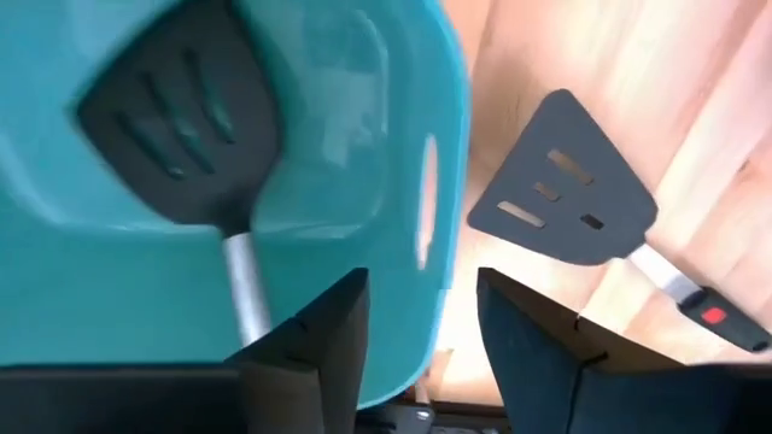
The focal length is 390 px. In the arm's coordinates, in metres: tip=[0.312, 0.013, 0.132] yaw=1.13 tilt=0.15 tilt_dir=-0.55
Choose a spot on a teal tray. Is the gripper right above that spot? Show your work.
Teal tray: pixel (361, 144)
Going straight down, the gripper lands at: (411, 147)
Error right in the image ≈ -0.029 m
Error up in the image ≈ -0.002 m
Image right, in the arm's axes = (cos(yaw), sin(yaw)) = (cos(1.13), sin(1.13)) = (0.427, 0.904)
Image up, in the arm's axes = (-sin(yaw), cos(yaw)) = (-0.904, 0.427)
Move = error right × image right + error up × image up = -0.029 × (0.427, 0.904) + (-0.002) × (-0.904, 0.427) = (-0.011, -0.027) m
New position = tip + move = (0.312, 0.013) + (-0.011, -0.027) = (0.301, -0.014) m
Distance to move = √((-0.011)² + (-0.027)²) = 0.029 m
Lined up (within 0.02 m)? 0.029 ≥ 0.02, so no
